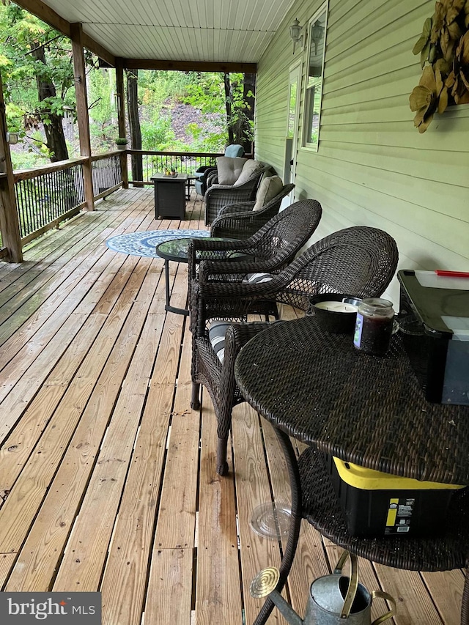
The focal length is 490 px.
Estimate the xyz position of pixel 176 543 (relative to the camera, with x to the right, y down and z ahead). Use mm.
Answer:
(-190, 762, 1612)

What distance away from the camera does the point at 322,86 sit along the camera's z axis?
167 inches

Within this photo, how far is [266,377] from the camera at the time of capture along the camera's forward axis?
116 cm

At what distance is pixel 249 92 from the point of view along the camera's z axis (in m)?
14.0

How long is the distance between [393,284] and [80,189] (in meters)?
6.64

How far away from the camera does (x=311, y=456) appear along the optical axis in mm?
1420

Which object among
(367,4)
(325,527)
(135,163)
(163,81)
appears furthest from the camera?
(163,81)

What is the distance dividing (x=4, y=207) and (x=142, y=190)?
671 cm

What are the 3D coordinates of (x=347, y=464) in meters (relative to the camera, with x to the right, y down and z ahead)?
(0.25, 0.33, 1.06)

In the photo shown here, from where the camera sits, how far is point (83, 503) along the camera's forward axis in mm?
1775

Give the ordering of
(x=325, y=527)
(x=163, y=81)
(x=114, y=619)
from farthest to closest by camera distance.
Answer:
(x=163, y=81) > (x=114, y=619) > (x=325, y=527)

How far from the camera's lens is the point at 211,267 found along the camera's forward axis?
258 centimetres

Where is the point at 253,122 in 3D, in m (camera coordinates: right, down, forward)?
(0.51, -4.97, 12.80)

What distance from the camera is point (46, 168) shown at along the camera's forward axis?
19.5ft

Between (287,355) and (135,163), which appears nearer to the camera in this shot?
(287,355)

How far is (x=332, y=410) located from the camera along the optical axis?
3.35 feet

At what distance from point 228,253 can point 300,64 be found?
3059 millimetres

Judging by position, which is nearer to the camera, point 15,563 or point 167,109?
point 15,563

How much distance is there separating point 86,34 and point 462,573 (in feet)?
29.8

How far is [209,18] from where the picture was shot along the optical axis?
6.88 m

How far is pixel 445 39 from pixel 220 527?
1870mm

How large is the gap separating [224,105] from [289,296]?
16109 mm
